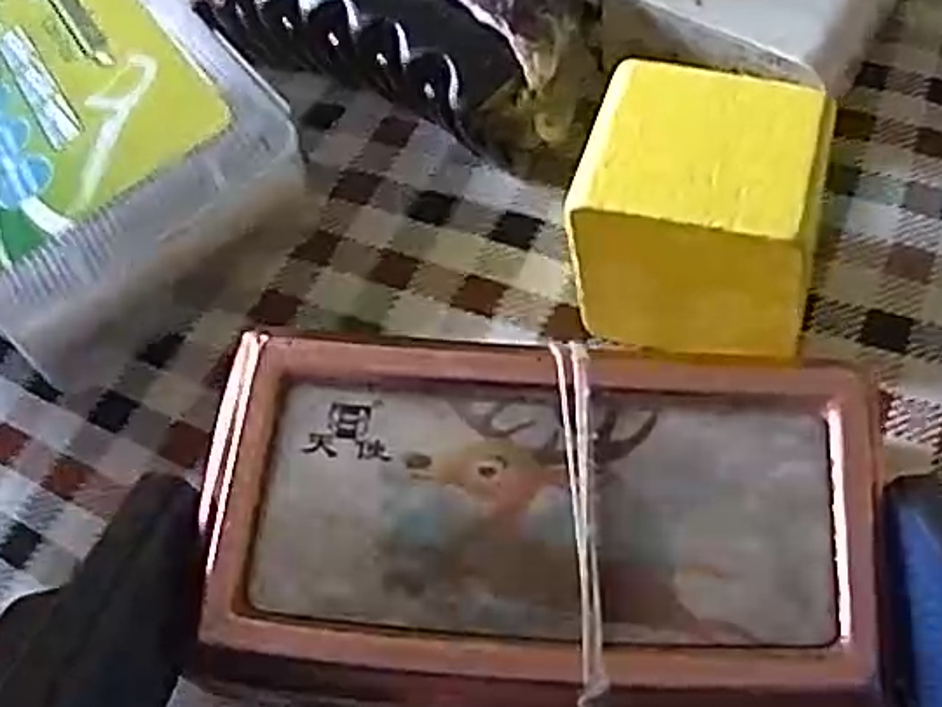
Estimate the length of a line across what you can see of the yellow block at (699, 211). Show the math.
Actual span ≈ 2.9 cm
Edges: (571, 192), (818, 230)
Span in the image = √((818 - 571)² + (230 - 192)²) = 250 px
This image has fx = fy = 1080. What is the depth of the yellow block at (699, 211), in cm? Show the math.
Distance = focal length · actual span / span in the image = 1080 · 2.9 / 250 = 12.5 cm
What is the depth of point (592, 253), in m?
0.131
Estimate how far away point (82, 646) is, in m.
0.082
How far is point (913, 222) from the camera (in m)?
0.153
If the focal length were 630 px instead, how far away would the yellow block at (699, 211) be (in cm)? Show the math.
Distance = focal length · actual span / span in the image = 630 · 2.9 / 250 = 7.3 cm
